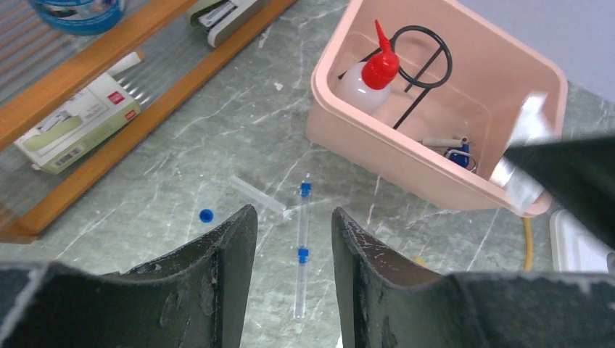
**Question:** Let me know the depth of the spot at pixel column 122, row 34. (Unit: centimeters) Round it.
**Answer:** 25 cm

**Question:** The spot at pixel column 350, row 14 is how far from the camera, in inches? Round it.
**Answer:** 13 in

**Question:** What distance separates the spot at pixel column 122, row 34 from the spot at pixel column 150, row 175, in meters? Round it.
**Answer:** 0.18 m

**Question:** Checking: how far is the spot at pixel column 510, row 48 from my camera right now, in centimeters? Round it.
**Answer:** 39 cm

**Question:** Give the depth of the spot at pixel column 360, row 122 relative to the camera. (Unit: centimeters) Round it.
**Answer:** 30 cm

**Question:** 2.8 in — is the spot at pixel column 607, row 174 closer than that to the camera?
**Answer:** No

